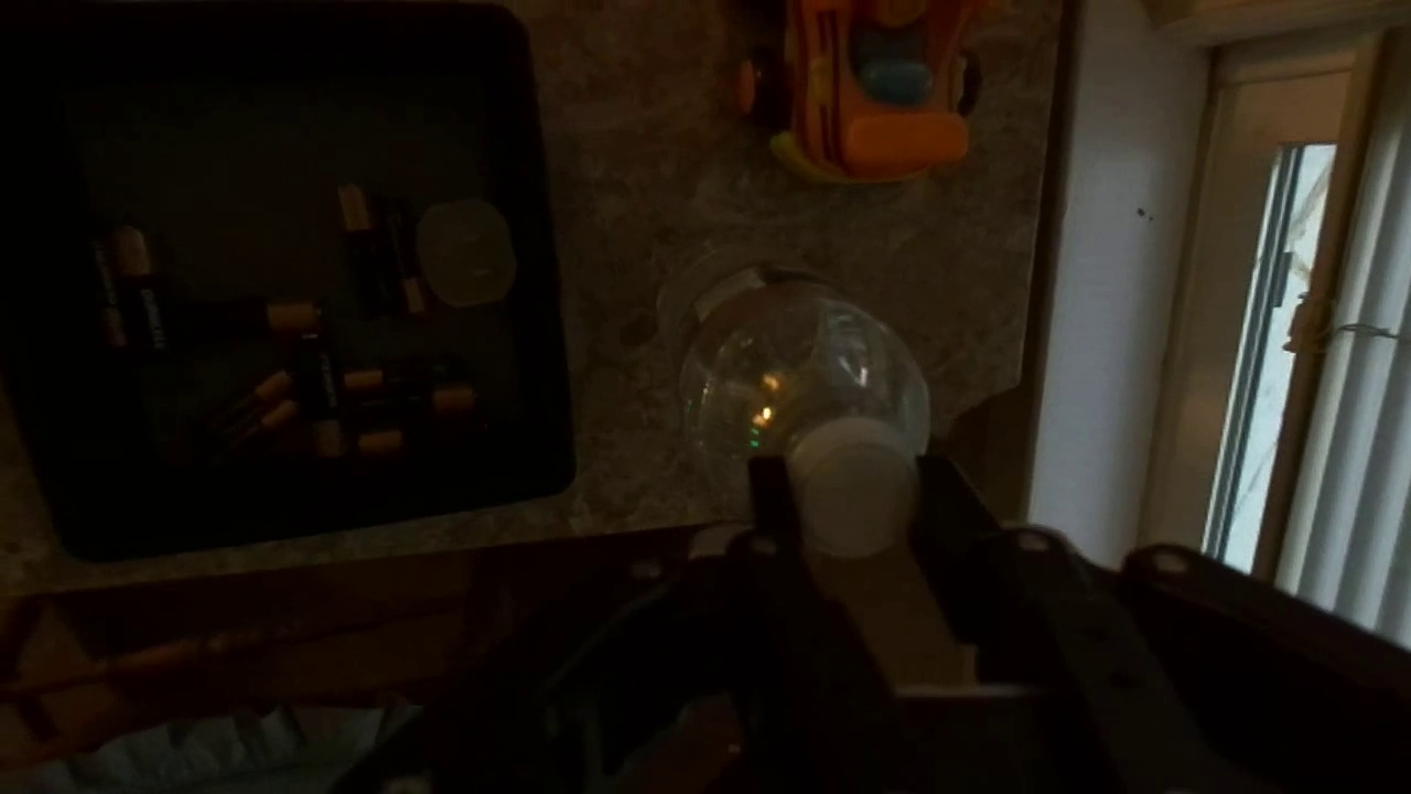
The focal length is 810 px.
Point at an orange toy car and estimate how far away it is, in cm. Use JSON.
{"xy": [864, 97], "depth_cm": 29.8}
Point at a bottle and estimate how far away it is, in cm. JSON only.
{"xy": [850, 433], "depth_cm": 15.5}
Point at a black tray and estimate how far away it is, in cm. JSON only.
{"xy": [409, 70], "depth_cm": 28.8}
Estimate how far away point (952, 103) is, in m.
0.309
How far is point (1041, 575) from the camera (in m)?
0.117
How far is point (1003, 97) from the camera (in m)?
0.364
